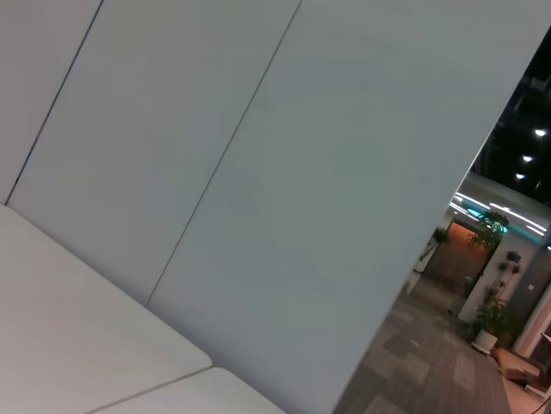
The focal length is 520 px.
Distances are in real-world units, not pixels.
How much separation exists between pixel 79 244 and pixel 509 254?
6.228 meters

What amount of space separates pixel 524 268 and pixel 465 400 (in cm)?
289.4

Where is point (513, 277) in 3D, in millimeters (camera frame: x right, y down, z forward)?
(2902, 804, 6303)

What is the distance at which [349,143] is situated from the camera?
834mm

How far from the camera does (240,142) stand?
35.54 inches

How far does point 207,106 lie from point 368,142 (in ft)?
0.962

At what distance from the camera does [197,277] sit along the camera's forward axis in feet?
3.046

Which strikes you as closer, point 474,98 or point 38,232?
point 474,98

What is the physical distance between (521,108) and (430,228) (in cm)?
565.4

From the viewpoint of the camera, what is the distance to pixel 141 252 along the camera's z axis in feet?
3.188

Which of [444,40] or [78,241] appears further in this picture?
[78,241]

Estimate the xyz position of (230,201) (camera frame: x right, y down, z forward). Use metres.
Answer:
(-0.068, -0.014, 0.909)

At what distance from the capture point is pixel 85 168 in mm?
1015

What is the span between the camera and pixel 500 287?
6.347 metres

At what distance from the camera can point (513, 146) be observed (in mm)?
6311

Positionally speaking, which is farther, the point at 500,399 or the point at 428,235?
the point at 500,399

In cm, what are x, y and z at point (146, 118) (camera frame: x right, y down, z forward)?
(-22.6, -16.8, 96.8)

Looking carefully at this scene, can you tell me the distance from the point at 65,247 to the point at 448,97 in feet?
2.454

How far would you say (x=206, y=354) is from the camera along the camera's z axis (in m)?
0.915

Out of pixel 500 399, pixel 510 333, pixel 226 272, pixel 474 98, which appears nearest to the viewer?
pixel 474 98

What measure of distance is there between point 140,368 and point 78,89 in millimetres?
560

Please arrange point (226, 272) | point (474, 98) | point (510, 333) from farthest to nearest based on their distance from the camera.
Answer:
point (510, 333) → point (226, 272) → point (474, 98)

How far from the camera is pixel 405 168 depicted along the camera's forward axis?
80.6 centimetres
